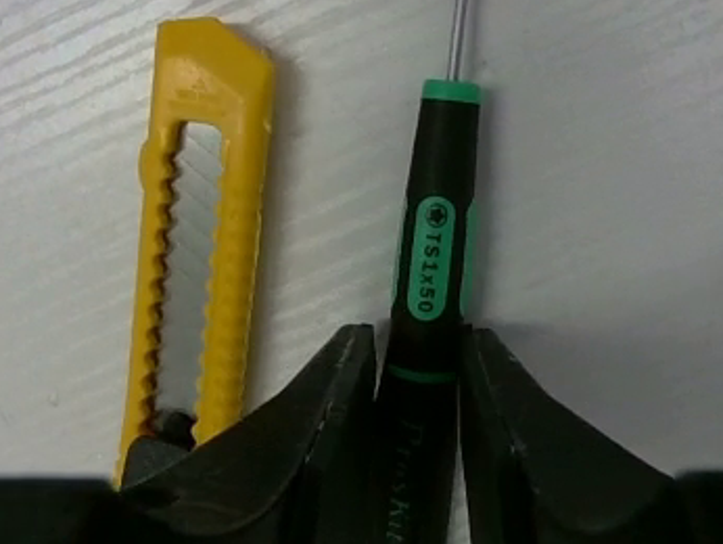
Prompt: Find the distance between the black-green screwdriver at x=433, y=224 and the camera. Answer in metres. Digits only.
Response: 0.135

Prompt: how far is pixel x=640, y=392 from pixel x=425, y=496 in real life
Answer in metres. Digits only.
Response: 0.042

Prompt: Tell me the distance between the camera and the yellow utility knife at x=203, y=224. Answer in metres. Digits only.
Response: 0.153

Prompt: What's the distance between the black-green screwdriver at x=433, y=224 and pixel x=529, y=365, in metres? Digits only.
Response: 0.032

Prompt: I want the one farther from the camera, pixel x=26, y=256 or pixel x=295, y=26.
Response: pixel x=26, y=256

Prompt: Is it more than 0.3 m from the camera to pixel x=529, y=365? Write 1 for yes and 0 for no.
Response: 0

Prompt: Find the depth of pixel x=30, y=258. Answer in metres. Digits only.
Response: 0.166

Prompt: How far away from the viewer does pixel x=640, y=392 sit, in metres? Digits only.
Response: 0.143

